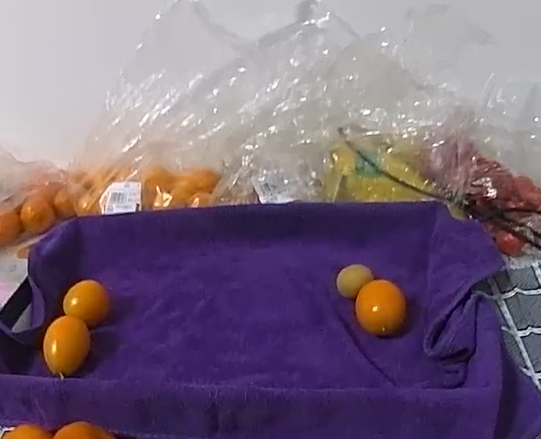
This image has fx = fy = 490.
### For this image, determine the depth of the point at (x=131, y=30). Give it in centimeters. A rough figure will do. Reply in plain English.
The point at (x=131, y=30) has a depth from the camera of 50 cm.

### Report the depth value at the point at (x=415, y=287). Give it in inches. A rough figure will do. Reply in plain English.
From where the picture was taken, the point at (x=415, y=287) is about 13 in away.

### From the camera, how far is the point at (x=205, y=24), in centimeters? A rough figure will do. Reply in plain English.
The point at (x=205, y=24) sits 42 cm from the camera.

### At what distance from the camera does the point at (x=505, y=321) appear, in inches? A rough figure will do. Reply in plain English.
The camera is separated from the point at (x=505, y=321) by 12 in.

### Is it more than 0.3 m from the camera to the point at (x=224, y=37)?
yep

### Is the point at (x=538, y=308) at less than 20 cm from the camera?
nope

